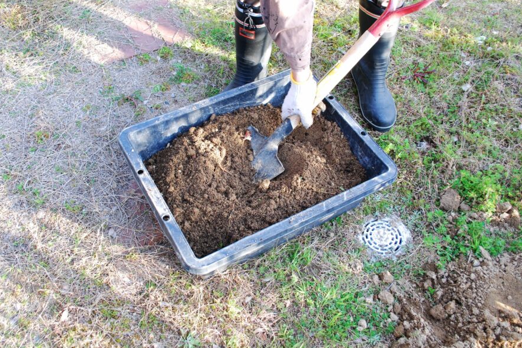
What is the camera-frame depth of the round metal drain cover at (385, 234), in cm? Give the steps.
Edge pixels: (359, 238), (411, 238)
True size parallel to the image plane ≈ 25.3 cm
Size in the image = 411 − 359 = 52 px
Focal length ≈ 410 px
Depth = focal length × true size / size in the image = 410 × 25.3 / 52 = 199.5 cm
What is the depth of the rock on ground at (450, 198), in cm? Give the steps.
Edge pixels: (450, 187), (450, 211)
True size parallel to the image plane ≈ 12.1 cm
Size in the image = 211 − 187 = 24 px
Depth = focal length × true size / size in the image = 410 × 12.1 / 24 = 206.7 cm
